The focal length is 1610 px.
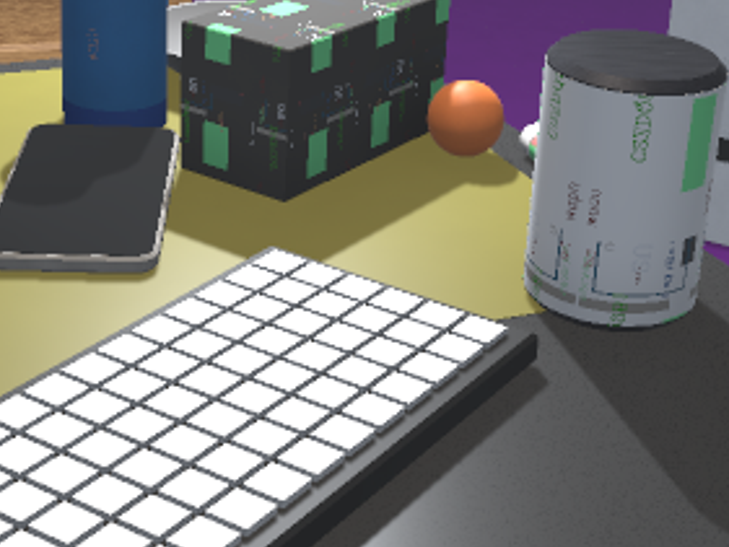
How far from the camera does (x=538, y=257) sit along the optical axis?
0.673 m

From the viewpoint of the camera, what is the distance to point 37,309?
2.161 feet

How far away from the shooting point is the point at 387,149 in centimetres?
83.3

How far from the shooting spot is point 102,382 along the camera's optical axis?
578 mm

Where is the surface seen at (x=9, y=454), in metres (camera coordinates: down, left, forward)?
(0.059, 0.115, 0.531)

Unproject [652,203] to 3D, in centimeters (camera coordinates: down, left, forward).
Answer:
(-2.8, -11.4, 63.8)

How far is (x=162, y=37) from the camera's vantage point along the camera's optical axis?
2.714 feet

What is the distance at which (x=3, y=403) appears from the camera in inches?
22.03

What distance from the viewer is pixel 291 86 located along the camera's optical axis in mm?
745

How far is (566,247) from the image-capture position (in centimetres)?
65.6

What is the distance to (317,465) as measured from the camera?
21.04 inches
